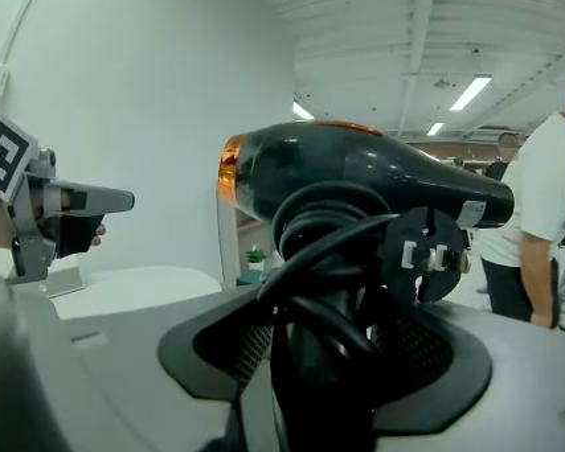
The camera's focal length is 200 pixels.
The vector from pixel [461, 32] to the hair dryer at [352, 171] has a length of 2.554 m.
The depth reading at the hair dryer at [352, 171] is 0.099 m.
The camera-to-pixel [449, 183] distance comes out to 0.092 m.
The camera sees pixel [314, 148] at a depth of 0.103 m.
